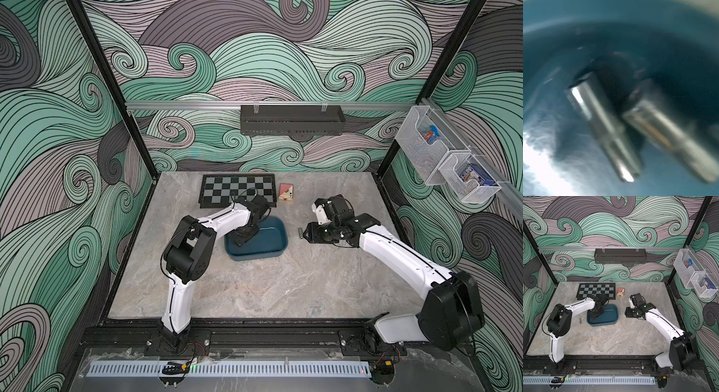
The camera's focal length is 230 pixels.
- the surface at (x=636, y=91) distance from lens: 10.5 cm
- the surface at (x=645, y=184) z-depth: 12.7 cm
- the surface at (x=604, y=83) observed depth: 10.7 cm
